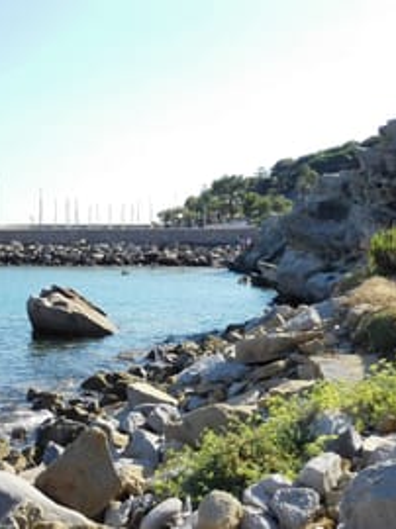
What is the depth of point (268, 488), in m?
6.305
